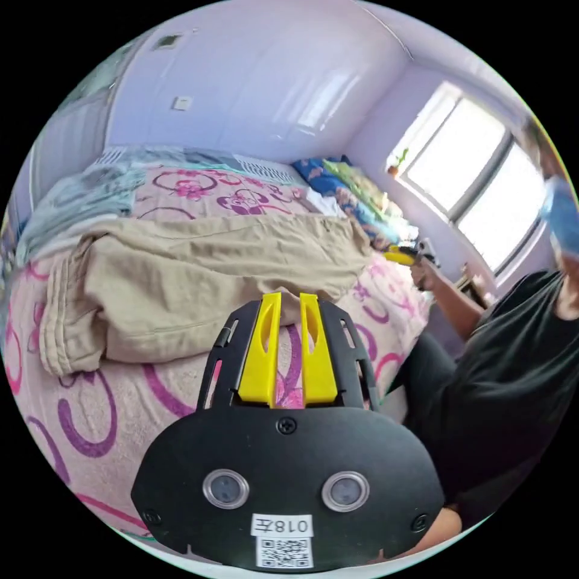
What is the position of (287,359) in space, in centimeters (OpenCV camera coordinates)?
(-0.9, 15.5, 39.1)

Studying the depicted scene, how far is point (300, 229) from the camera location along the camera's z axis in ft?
2.858

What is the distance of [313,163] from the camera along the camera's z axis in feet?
5.999

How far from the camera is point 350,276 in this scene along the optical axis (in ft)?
2.706

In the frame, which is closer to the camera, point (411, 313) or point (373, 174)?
point (411, 313)

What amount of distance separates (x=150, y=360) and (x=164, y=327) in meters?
0.076

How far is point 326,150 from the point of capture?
6.796 feet

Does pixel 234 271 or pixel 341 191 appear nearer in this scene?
pixel 234 271

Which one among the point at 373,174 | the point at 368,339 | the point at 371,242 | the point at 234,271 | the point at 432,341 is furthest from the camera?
the point at 373,174

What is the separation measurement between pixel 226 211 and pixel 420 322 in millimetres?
1347

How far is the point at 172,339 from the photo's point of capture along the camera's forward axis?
0.939ft

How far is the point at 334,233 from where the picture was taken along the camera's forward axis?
1.036 metres

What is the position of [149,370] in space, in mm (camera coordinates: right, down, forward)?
(-287, 154, 249)

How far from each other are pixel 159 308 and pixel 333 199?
66.10 inches

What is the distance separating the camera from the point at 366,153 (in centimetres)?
196.3

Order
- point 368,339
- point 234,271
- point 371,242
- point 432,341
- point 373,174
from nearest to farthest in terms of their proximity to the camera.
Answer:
point 234,271
point 368,339
point 432,341
point 371,242
point 373,174

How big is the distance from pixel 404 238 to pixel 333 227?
1.033m

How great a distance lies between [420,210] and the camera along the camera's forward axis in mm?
1709

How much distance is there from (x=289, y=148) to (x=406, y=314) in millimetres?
2462

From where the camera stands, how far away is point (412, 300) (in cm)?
109.2

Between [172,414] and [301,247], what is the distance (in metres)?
0.750

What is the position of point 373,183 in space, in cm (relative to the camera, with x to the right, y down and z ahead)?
(120.8, -162.3, 200.1)

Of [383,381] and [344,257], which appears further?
[344,257]
